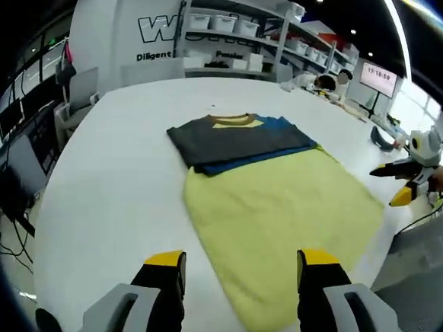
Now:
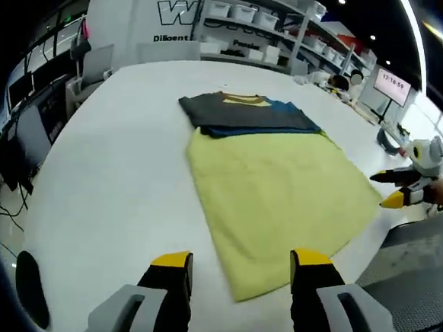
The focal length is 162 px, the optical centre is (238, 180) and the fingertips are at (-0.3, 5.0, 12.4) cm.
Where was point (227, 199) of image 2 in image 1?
[232, 246]
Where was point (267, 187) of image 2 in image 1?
[270, 225]
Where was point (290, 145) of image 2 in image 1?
[288, 170]
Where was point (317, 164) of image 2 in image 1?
[317, 185]
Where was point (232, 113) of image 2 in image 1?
[224, 143]
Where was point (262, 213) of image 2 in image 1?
[268, 254]
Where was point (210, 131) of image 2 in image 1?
[204, 169]
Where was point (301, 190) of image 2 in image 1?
[304, 221]
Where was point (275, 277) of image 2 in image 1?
[286, 315]
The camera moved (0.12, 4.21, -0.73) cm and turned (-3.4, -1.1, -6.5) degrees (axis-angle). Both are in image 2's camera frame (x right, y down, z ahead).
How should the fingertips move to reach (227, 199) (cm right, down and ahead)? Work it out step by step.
In image 1: (232, 246)
Lens distortion: too large to triangulate
Estimated depth ≈ 18.5 cm
Right of the camera = (x - centre x) * depth / focal length = (227 - 238) * 18.5 / 162 = -1.3 cm
Down from the camera = (y - centre y) * depth / focal length = (199 - 180) * 18.5 / 162 = 2.2 cm
From the fingertips = (right, down, depth) - fingertips = (-1.3, 2.2, 18.5) - (-0.3, 5.0, 12.4) = (-1.0, -2.8, 6.1) cm
Would the fingertips close on that exact spot? no
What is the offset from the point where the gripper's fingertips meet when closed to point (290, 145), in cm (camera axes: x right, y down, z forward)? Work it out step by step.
In image 1: (288, 170)
Lens distortion: too large to triangulate
Estimated depth ≈ 29.5 cm
Right of the camera ≈ 9.9 cm
Down from the camera ≈ -6.7 cm
From the fingertips = (right, down, depth) - fingertips = (9.9, -6.7, 29.5) - (-0.3, 5.0, 12.4) = (10.2, -11.7, 17.1) cm
Would the fingertips close on that exact spot? no
